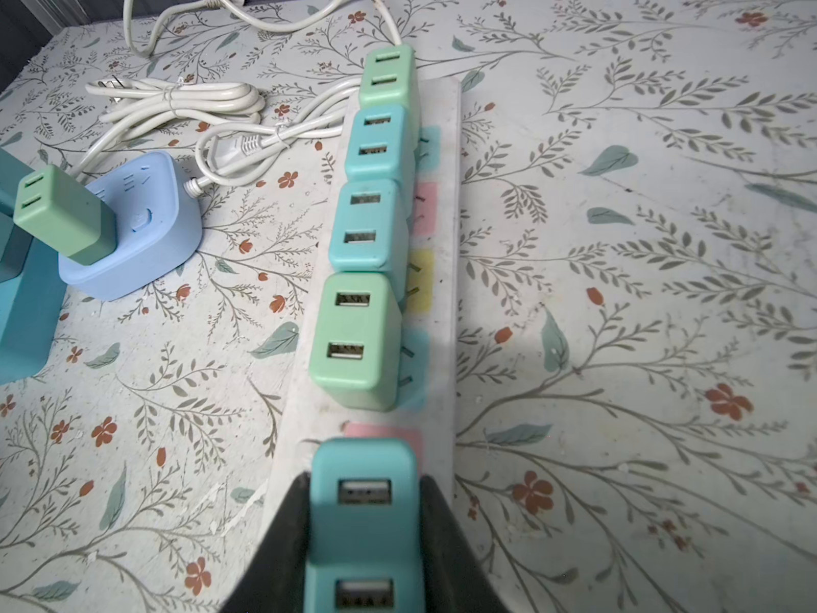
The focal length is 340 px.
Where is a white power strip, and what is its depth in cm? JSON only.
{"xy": [446, 266], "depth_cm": 17.1}
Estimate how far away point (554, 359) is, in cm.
17.0
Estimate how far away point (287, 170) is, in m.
0.27
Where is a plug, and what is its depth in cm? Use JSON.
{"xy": [364, 510], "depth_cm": 7.4}
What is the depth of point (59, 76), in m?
0.45
